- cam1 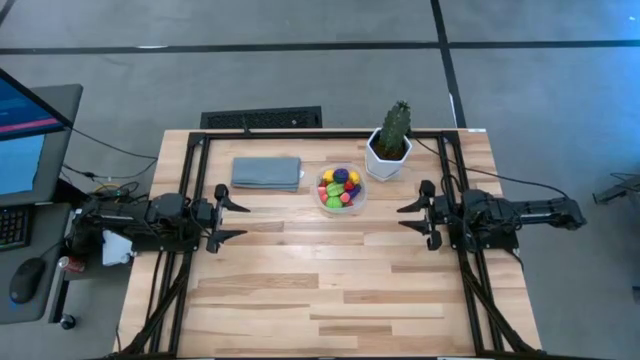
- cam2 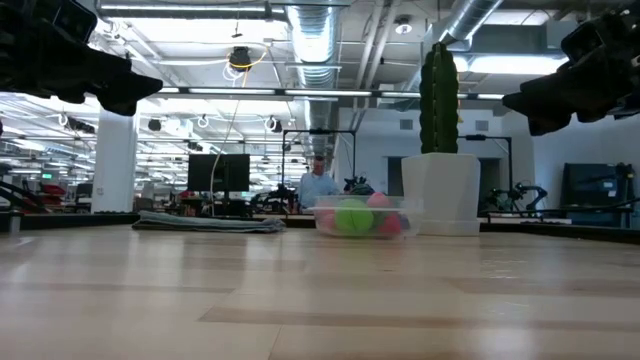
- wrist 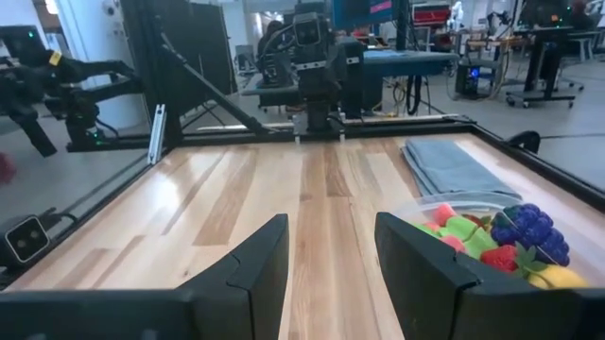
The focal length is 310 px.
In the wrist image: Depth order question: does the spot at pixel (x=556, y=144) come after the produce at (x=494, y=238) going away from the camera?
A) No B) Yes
B) Yes
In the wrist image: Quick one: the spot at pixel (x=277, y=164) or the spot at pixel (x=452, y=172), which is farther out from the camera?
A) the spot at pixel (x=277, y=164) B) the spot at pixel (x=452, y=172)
A) the spot at pixel (x=277, y=164)
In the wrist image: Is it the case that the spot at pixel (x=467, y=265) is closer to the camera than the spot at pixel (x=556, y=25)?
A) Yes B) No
A) Yes
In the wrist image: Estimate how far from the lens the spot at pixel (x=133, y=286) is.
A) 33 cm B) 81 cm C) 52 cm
A) 33 cm
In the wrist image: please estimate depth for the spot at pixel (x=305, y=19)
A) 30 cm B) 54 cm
B) 54 cm
